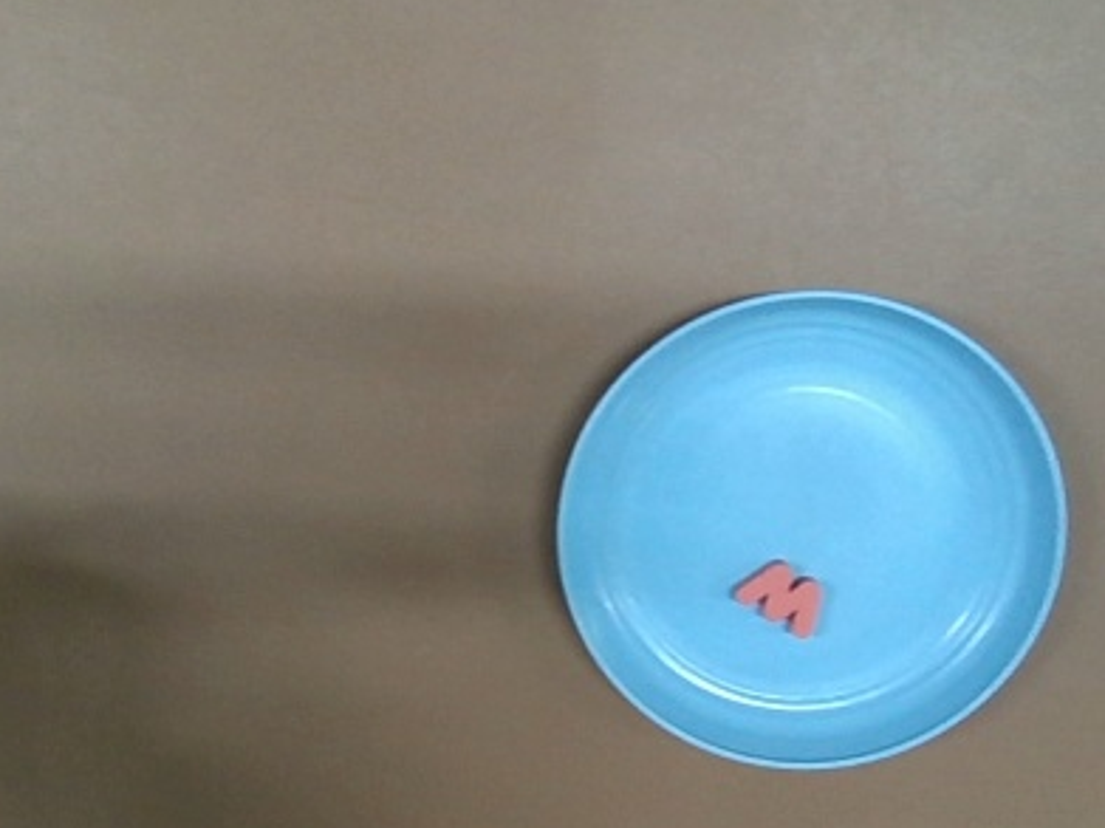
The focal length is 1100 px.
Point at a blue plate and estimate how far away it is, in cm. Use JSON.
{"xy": [809, 527], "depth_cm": 44.9}
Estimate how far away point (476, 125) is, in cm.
42.6
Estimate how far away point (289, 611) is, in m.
0.491
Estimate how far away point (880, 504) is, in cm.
44.3
